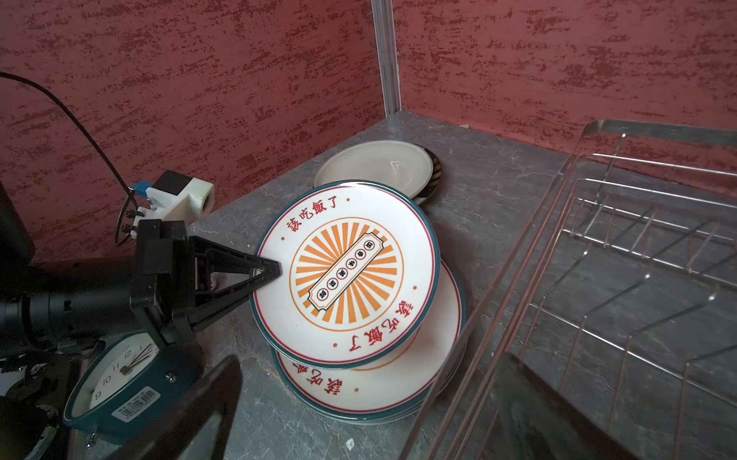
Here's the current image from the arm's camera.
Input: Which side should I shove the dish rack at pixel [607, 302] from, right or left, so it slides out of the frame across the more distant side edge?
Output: right
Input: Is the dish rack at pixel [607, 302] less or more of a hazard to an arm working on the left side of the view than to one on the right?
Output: less
